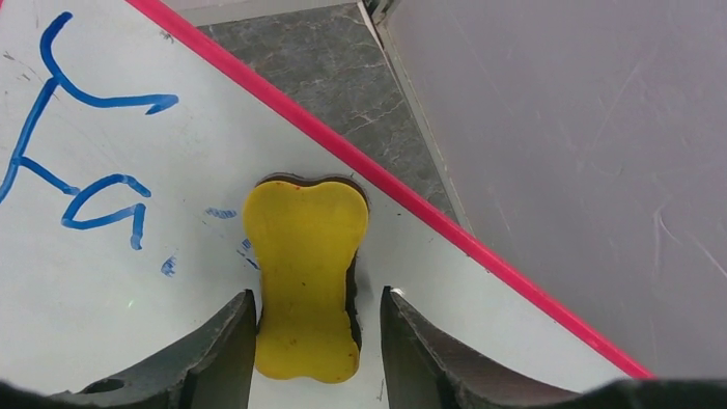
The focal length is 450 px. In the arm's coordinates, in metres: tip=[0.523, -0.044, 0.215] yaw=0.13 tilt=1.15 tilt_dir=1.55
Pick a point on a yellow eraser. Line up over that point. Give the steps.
Yellow eraser: pixel (305, 217)
Where the gripper would land: (318, 301)
Gap right in the image ≈ -0.010 m
Gap up in the image ≈ 0.023 m
Image right, in the arm's axes = (cos(yaw), sin(yaw)) = (cos(0.13), sin(0.13)) = (0.992, 0.130)
Image up, in the arm's axes = (-sin(yaw), cos(yaw)) = (-0.130, 0.992)
Move = gap right × image right + gap up × image up = -0.010 × (0.992, 0.130) + 0.023 × (-0.130, 0.992) = (-0.013, 0.022) m
Goal = tip + move = (0.523, -0.044) + (-0.013, 0.022) = (0.510, -0.022) m
Length of the move = √((-0.013)² + 0.022²) = 0.026 m
Lined up before the move (within 0.02 m)? 0.026 ≥ 0.02, so no
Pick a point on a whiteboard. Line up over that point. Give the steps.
Whiteboard: pixel (77, 253)
Where the gripper would land: (318, 301)
Gap right in the image ≈ -0.078 m
Gap up in the image ≈ 0.015 m
Image right, in the arm's axes = (cos(yaw), sin(yaw)) = (cos(0.13), sin(0.13)) = (0.992, 0.130)
Image up, in the arm's axes = (-sin(yaw), cos(yaw)) = (-0.130, 0.992)
Move = gap right × image right + gap up × image up = -0.078 × (0.992, 0.130) + 0.015 × (-0.130, 0.992) = (-0.079, 0.005) m
Goal = tip + move = (0.523, -0.044) + (-0.079, 0.005) = (0.444, -0.039) m
Length of the move = √((-0.079)² + 0.005²) = 0.079 m
Lined up before the move (within 0.02 m)? 0.079 ≥ 0.02, so no
